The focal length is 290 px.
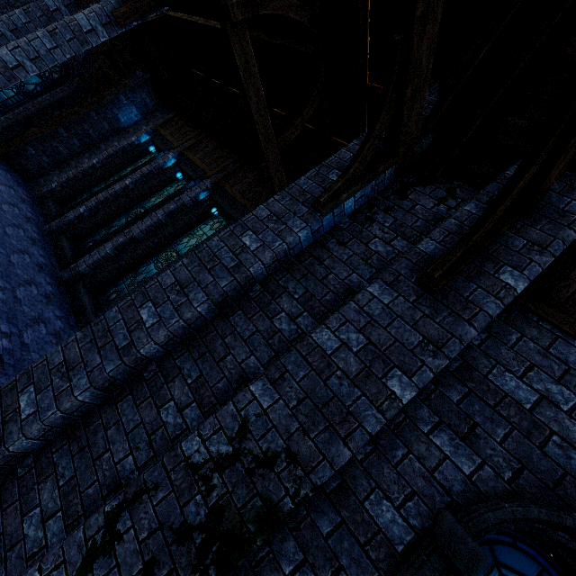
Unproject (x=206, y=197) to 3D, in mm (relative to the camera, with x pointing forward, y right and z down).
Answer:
(10039, -2839, -3153)

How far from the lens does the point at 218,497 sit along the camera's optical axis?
224 centimetres

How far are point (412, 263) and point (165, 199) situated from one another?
32.0ft

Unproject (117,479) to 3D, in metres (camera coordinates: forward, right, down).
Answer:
(2.74, -1.62, 1.82)

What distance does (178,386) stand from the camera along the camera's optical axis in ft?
10.2

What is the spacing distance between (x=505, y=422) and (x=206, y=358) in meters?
2.83

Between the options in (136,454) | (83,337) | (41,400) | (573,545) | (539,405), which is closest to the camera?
(573,545)

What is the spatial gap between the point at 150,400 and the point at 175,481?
0.99 meters

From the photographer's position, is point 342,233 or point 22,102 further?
point 22,102

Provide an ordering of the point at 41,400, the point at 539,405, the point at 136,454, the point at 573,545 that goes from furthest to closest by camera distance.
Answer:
the point at 41,400 → the point at 136,454 → the point at 539,405 → the point at 573,545

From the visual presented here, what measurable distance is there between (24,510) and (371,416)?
3.41 m

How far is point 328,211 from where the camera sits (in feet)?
11.8

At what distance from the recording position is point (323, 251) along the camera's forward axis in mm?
3662

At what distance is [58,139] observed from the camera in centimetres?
1273

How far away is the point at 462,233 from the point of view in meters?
3.04

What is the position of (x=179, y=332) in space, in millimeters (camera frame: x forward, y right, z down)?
(3289, -1239, 509)

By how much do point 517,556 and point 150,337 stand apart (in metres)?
3.76

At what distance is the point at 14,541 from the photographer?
2.64 meters

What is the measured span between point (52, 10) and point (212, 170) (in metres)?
5.80

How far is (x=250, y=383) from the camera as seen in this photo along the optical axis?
2693mm

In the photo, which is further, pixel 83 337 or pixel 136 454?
pixel 83 337

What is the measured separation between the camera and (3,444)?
2.86 meters

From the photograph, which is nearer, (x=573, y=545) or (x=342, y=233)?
(x=573, y=545)
